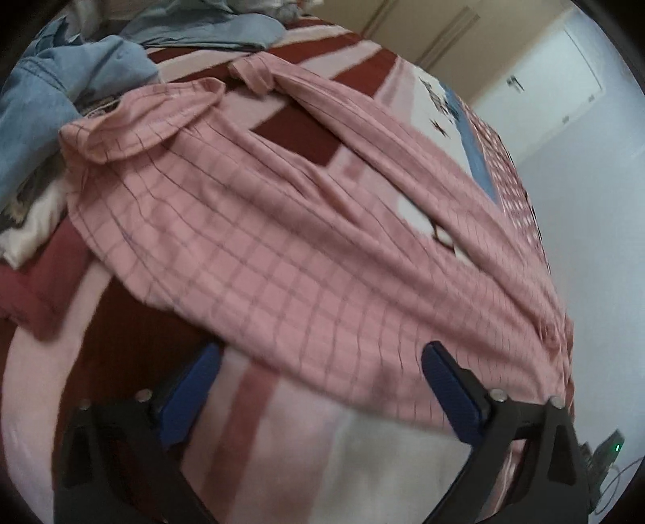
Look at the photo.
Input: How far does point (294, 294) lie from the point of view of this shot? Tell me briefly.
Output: About 0.138 metres from the camera.
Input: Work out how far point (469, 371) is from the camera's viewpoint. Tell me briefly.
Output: Somewhere near 0.081 metres.
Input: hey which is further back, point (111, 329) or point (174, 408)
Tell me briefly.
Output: Point (111, 329) is further.
